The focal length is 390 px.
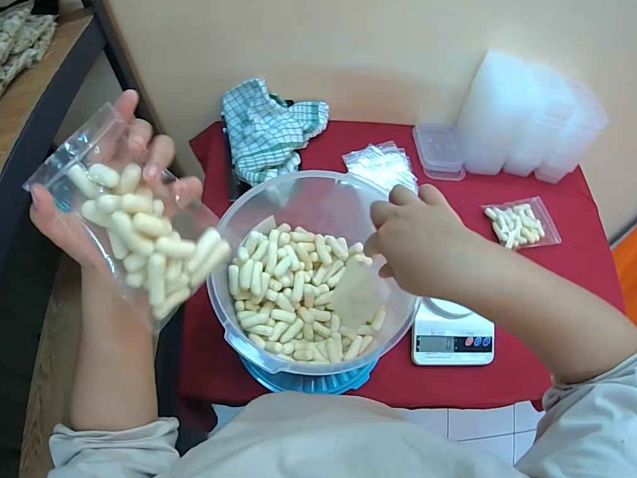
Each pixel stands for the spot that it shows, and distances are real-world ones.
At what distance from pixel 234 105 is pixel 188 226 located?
0.433 meters

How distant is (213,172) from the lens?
0.645 metres

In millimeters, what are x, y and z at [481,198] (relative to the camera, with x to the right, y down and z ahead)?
(298, -75, 652)

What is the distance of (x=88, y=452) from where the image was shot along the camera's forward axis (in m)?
0.259

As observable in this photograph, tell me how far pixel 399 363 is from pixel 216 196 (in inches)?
15.26

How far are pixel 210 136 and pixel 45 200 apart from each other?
521 mm

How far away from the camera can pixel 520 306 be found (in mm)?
258

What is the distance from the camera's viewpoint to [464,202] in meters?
0.646

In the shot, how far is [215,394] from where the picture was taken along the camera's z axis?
47.8cm

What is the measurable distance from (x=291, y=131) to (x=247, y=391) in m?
0.414

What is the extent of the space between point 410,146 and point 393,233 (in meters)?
0.418

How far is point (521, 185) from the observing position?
27.11 inches

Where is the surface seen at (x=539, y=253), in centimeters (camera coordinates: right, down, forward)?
(40.1, 1.9, 60.9)

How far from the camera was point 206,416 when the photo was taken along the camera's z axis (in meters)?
0.538

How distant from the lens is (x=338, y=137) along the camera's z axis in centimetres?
68.7

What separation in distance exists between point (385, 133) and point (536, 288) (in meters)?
0.500

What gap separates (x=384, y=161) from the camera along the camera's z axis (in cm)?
63.9

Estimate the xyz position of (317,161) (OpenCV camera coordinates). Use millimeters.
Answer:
(0, -131, 642)
